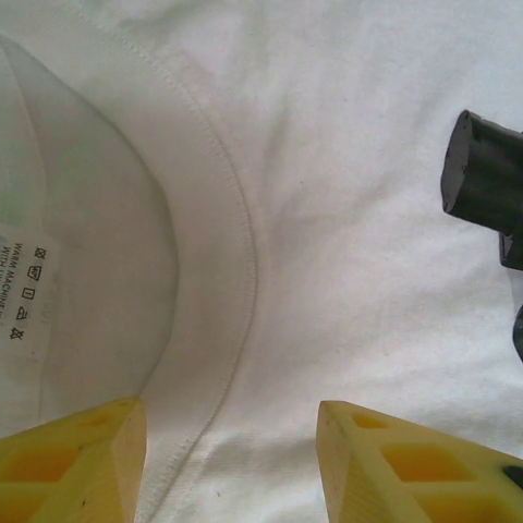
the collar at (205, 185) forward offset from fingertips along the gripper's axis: 5 centimetres
